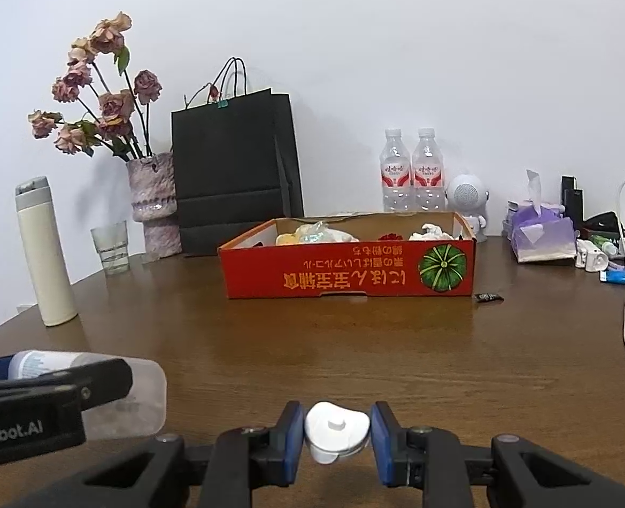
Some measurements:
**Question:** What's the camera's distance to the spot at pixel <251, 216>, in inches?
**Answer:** About 31.7 in

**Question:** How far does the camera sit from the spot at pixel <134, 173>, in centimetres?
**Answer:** About 84.4 cm

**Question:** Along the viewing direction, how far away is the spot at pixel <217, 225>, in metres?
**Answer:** About 0.831 m

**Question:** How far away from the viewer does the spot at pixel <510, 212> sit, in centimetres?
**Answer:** About 72.9 cm

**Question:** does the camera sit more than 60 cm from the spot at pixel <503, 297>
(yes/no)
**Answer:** No

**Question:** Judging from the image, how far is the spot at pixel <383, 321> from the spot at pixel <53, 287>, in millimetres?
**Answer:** About 493 mm

